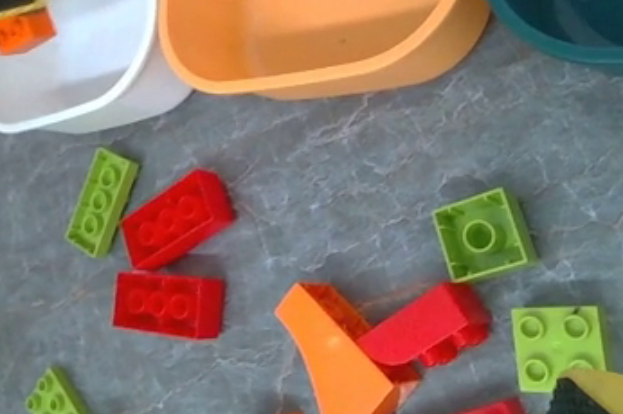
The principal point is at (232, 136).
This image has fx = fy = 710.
**Question:** How is the green square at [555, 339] positioned relative to the camera? Give its x, y, z in m, where the axes are x right, y down, z forward.
**Answer:** (0.123, 0.077, 0.267)

